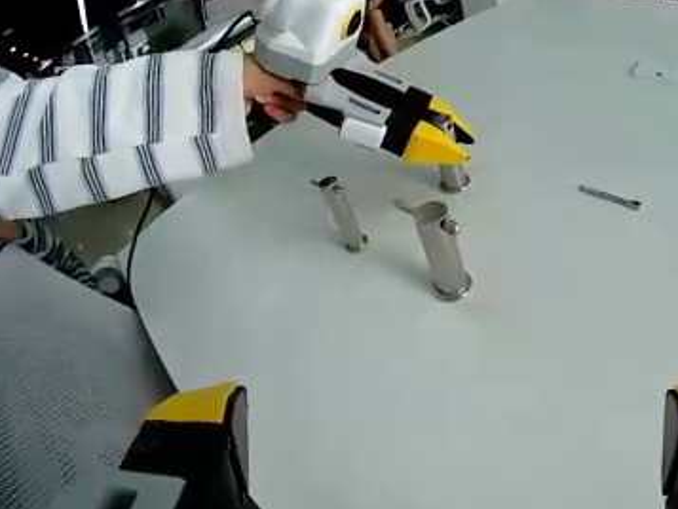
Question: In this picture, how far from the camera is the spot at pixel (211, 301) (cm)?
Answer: 34.1 cm.

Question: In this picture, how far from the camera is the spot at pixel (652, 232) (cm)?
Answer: 20.9 cm.

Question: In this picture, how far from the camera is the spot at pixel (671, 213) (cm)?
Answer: 21.0 cm.

